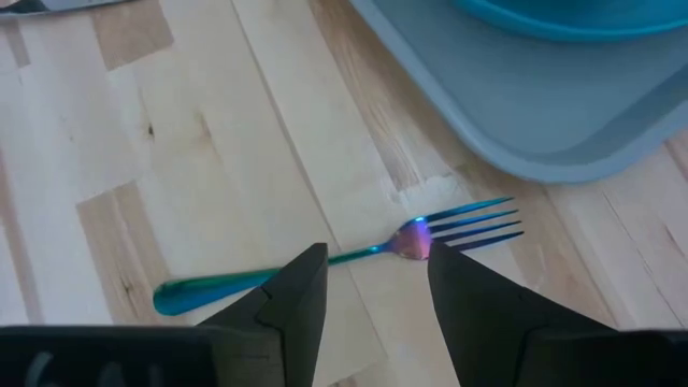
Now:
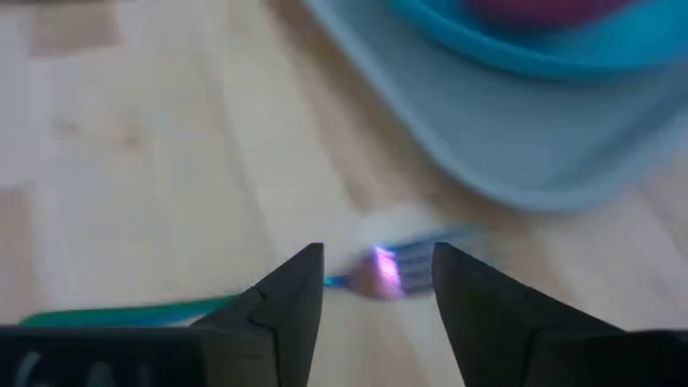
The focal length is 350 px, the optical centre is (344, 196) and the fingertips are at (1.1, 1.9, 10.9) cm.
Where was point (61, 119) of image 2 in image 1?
[141, 123]
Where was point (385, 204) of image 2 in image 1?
[419, 177]
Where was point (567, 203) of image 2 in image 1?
[584, 175]
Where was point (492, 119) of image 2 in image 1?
[520, 89]
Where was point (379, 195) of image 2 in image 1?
[414, 168]
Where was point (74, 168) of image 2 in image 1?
[162, 165]
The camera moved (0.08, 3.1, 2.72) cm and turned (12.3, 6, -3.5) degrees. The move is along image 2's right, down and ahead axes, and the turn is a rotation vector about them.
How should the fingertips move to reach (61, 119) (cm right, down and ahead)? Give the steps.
Match in image 1: (141, 123)
Lens distortion: small
With the camera's turn undone = (141, 123) rotated by (-12.3, -6, 3.5) degrees = (98, 183)
Shift in y = 183 − 119 = 64 px
Pixels from centre = 183 − 196 = -13 px
Depth = (focal length × move down − pixels from centre × move ahead) ÷ shift = (350 × 3.1 − (-13) × 2.72) ÷ 64 = (1085 − (-35.36)) ÷ 64 = 1120.36 ÷ 64 = 17.5 cm
Right of the camera ≈ -14.3 cm
Down from the camera ≈ -3.9 cm
From the fingertips = (right, down, depth) − fingertips = (-14.3, -3.9, 17.5) − (1.1, 1.9, 10.9) = (-15.4, -5.8, 6.6) cm
Would the fingertips close on that exact spot? no
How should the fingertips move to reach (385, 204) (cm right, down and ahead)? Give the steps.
Match in image 1: (419, 177)
Lens distortion: small
With the camera's turn undone = (419, 177) rotated by (-12.3, -6, 3.5) degrees = (381, 256)
Shift in y = 256 − 204 = 52 px
Pixels from centre = 256 − 196 = 60 px
Depth = (focal length × move down − pixels from centre × move ahead) ÷ shift = (350 × 3.1 − 60 × 2.72) ÷ 52 = (1085 − 163.2) ÷ 52 = 921.8 ÷ 52 = 17.7 cm
Right of the camera = (x − centre x) × depth ÷ focal length = (385 − 344) × 17.7 ÷ 350 = 2.1 cm
Down from the camera = (y − centre y) × depth ÷ focal length = (204 − 196) × 17.7 ÷ 350 = 0.4 cm
From the fingertips = (right, down, depth) − fingertips = (2.1, 0.4, 17.7) − (1.1, 1.9, 10.9) = (1.0, -1.5, 6.8) cm
Would the fingertips close on that exact spot? no
